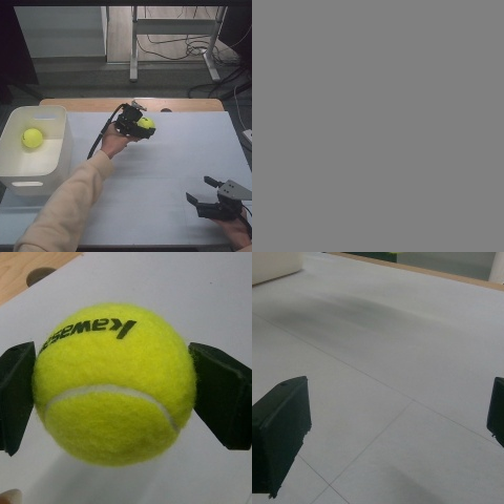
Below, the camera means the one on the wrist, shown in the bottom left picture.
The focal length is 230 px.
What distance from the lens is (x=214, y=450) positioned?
0.693ft

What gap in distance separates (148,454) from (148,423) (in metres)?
0.015

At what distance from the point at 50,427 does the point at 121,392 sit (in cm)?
2.9

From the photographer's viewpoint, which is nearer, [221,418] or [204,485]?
[221,418]

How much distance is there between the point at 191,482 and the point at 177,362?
6.23 inches

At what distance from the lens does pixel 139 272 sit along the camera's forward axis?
0.979 ft

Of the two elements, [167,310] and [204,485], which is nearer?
[204,485]

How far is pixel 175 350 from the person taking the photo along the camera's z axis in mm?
71

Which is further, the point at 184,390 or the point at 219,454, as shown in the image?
the point at 219,454

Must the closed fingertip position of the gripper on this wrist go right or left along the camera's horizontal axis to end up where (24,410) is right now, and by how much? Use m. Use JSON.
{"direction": "left", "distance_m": 0.030}

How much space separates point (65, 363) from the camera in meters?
0.064

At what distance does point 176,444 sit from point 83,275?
22.1 centimetres

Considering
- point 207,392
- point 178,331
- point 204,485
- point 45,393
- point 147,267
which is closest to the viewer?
point 45,393

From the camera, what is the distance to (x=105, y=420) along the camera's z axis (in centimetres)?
6.5

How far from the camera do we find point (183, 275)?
1.018ft

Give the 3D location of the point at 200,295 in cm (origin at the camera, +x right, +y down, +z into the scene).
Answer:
(9.1, -10.3, 29.8)

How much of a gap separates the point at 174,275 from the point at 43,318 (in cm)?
18.1

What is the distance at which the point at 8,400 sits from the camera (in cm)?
7.1

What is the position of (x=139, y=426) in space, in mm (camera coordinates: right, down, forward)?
(4, 14, 67)

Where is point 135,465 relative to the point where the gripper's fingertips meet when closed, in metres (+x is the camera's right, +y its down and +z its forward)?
(0.017, 0.077, 0.084)

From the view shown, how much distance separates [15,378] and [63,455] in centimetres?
12.6

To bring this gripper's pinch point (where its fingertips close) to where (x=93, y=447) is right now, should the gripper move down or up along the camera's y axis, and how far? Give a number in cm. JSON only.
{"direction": "down", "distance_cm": 2.7}

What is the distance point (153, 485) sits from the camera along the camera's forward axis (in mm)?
187

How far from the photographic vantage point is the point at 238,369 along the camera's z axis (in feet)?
0.279

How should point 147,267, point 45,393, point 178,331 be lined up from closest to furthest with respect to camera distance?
point 45,393 < point 178,331 < point 147,267

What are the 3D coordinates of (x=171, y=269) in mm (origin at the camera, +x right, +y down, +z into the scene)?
(59, -145, 312)

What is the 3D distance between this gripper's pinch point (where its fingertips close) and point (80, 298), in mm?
182
